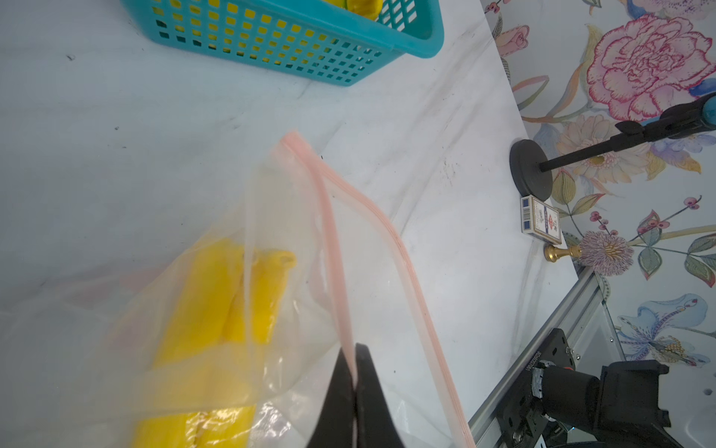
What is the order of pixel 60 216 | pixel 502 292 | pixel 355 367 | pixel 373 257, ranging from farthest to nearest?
pixel 502 292 → pixel 373 257 → pixel 60 216 → pixel 355 367

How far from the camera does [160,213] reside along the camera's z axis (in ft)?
0.601

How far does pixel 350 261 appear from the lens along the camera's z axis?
0.253 m

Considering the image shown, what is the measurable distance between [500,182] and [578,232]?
28.0 centimetres

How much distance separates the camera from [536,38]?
0.506 metres

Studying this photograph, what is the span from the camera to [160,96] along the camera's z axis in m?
0.196

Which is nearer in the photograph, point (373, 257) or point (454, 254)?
point (373, 257)

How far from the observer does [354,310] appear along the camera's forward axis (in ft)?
0.808

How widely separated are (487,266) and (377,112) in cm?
25.2

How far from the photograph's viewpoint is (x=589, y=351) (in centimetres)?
46.2

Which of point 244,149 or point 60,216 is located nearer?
point 60,216

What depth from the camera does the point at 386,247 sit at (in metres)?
0.278

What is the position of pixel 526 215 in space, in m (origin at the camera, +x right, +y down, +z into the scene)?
(0.288, -0.003, 0.420)

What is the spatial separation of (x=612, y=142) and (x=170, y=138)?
0.542 metres

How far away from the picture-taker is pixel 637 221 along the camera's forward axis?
46.4 centimetres

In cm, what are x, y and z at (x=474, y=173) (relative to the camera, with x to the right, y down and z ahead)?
(18.4, -6.3, 38.5)

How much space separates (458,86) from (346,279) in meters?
0.348
